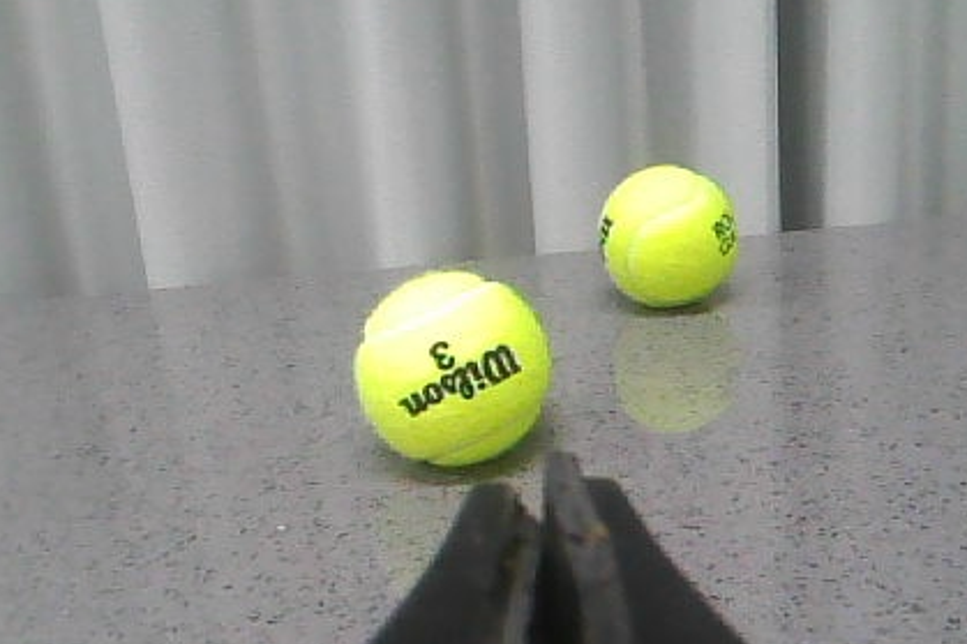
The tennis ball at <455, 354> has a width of 6.3 cm.
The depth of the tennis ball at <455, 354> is 36.3 cm.
